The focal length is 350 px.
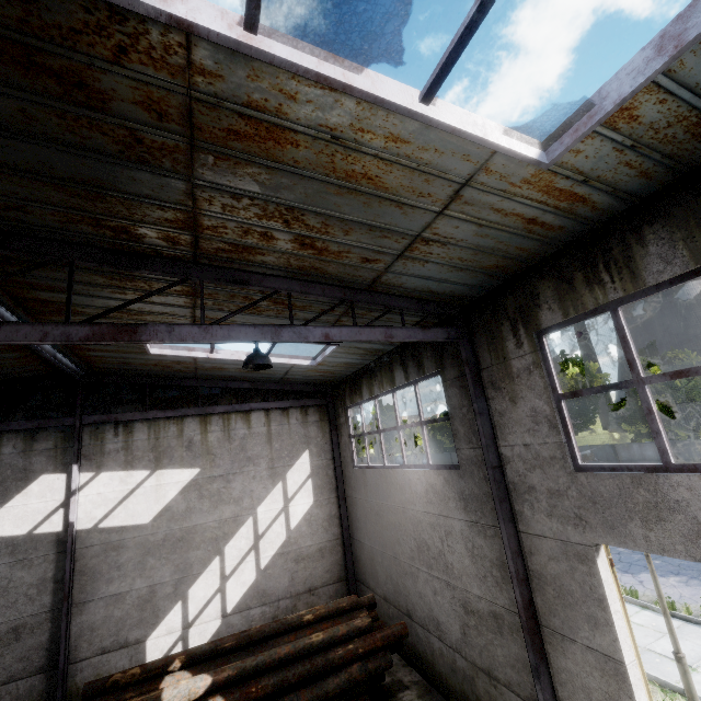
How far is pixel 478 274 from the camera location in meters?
5.71

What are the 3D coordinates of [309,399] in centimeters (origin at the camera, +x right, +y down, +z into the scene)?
(-154, 183, 1318)

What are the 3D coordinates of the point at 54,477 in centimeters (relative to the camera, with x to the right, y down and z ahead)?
(-833, 356, 986)

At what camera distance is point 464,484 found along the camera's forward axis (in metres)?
6.95

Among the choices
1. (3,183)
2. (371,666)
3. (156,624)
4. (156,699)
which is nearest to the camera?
(3,183)

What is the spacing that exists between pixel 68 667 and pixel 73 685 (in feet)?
1.44

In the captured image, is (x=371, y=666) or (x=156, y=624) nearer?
(x=371, y=666)

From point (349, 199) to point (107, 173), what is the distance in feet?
8.06

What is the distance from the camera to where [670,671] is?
7.68 m

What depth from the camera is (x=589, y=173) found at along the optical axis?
372 cm

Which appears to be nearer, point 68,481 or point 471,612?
point 471,612

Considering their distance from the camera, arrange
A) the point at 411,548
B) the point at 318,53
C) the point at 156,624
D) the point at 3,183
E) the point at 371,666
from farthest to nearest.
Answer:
the point at 156,624, the point at 411,548, the point at 371,666, the point at 3,183, the point at 318,53

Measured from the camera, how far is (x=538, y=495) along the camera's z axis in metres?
5.45

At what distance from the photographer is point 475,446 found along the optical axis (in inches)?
262

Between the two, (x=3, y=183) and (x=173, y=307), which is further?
(x=173, y=307)

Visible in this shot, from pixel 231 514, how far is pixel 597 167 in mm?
12251

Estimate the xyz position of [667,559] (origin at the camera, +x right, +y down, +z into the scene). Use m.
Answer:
(11.92, 7.85, 13.18)

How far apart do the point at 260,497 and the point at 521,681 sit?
8340mm

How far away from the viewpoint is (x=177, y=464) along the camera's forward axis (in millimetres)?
11086

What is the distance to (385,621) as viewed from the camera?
10078 mm

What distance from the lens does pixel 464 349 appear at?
21.4 feet

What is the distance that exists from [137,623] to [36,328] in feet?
32.1

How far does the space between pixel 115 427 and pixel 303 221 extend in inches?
396
